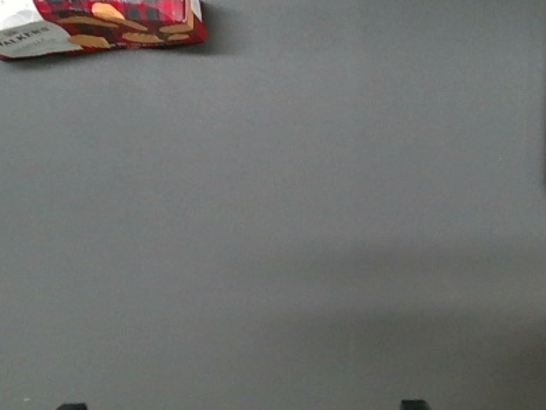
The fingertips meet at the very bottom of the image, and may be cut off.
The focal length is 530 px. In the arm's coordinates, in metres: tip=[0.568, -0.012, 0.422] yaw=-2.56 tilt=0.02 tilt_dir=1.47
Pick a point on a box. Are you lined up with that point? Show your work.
Box: at (143, 10)
Going straight down, the gripper lands at: (271, 214)
Error right in the image: about -0.102 m
Error up in the image: about 0.187 m
Image right, in the arm's axes = (cos(yaw), sin(yaw)) = (cos(-2.56), sin(-2.56)) = (-0.836, -0.549)
Image up, in the arm's axes = (-sin(yaw), cos(yaw)) = (0.549, -0.836)
Move = error right * image right + error up * image up = -0.102 * (-0.836, -0.549) + 0.187 * (0.549, -0.836) = (0.188, -0.100) m
Target = tip + move = (0.568, -0.012) + (0.188, -0.100) = (0.756, -0.112) m
Length of the move = sqrt(0.188^2 + (-0.100)^2) = 0.213 m
Lined up (within 0.02 m)? 0.213 >= 0.02, so no
